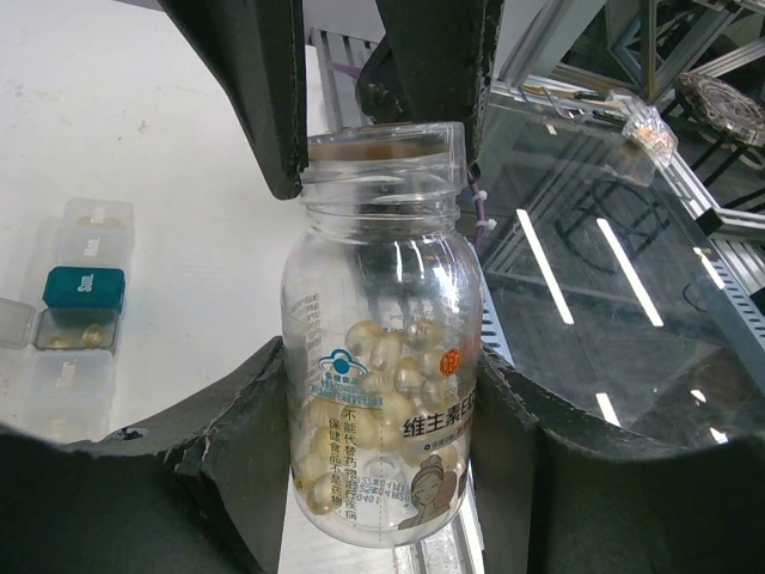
Q1. What gripper opening do I need for the bottle? Tell me briefly.
A1. Around 45 mm, I'd say.

Q2. If you measured from the camera, would the bottle or the lid at [17, 316] be closer? Tell me briefly.
A2. the bottle

